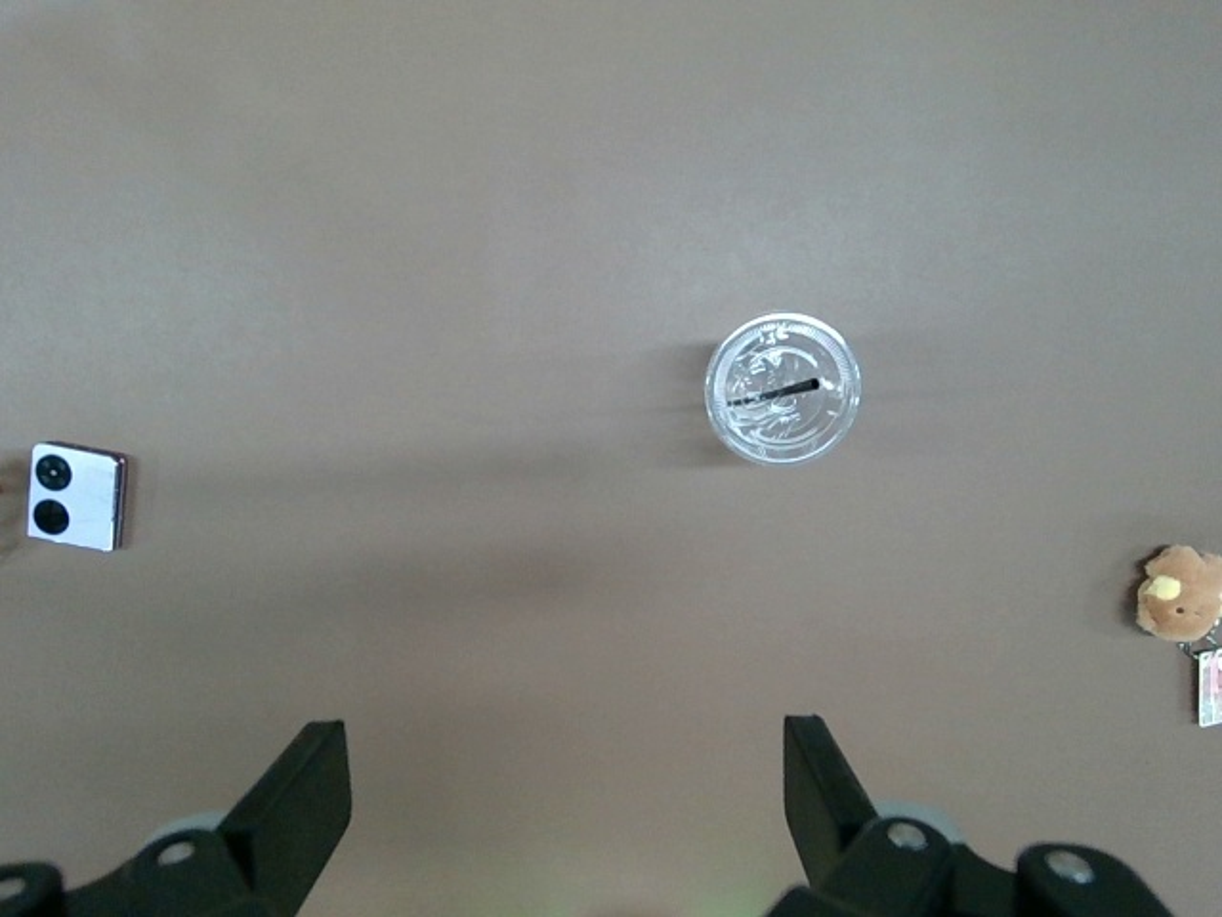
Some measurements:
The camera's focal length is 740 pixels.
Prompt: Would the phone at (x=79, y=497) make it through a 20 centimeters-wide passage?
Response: Yes

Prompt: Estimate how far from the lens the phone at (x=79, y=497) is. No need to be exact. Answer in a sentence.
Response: From the viewpoint of this photo, the phone at (x=79, y=497) is 25 inches away.

